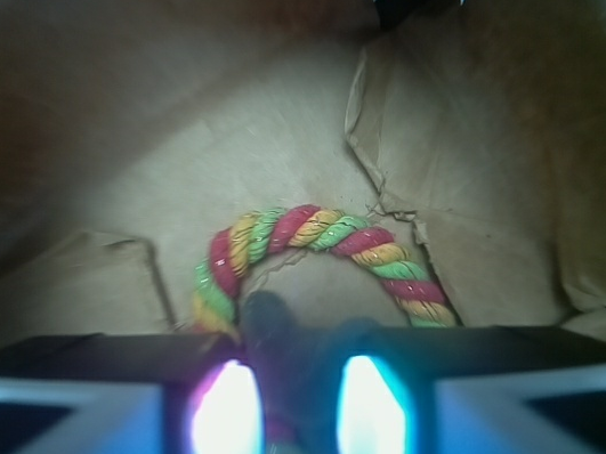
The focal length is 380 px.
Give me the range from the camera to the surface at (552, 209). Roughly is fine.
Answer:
0.15 meters
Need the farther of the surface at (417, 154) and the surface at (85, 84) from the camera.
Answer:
The surface at (417, 154)
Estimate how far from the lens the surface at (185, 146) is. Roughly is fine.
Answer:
0.16 meters
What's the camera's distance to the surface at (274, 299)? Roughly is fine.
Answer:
0.16 meters
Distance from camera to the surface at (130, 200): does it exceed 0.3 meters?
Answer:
No
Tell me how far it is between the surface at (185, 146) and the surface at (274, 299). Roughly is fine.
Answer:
0.08 meters
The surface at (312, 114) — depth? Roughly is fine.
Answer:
0.17 meters
